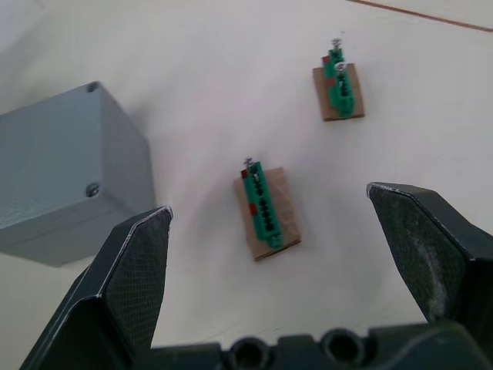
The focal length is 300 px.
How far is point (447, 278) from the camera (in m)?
0.064
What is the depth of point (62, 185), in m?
0.127
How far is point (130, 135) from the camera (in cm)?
17.1
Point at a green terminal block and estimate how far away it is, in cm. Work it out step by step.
Position in the image: (266, 223)
Endpoints: (249, 207), (271, 201)
Size in the image = √((271 - 249)² + (207 - 201)²) = 23 px
True size ≈ 1.1 cm
Distance = focal length · true size / size in the image = 300 · 1.1 / 23 = 14.3 cm
